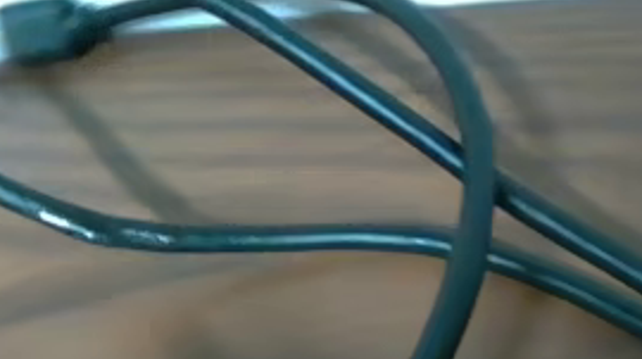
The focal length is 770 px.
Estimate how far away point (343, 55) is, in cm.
15.8
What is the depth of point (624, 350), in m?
0.109
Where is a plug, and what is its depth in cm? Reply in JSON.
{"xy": [36, 29], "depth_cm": 17.3}
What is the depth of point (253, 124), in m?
0.153
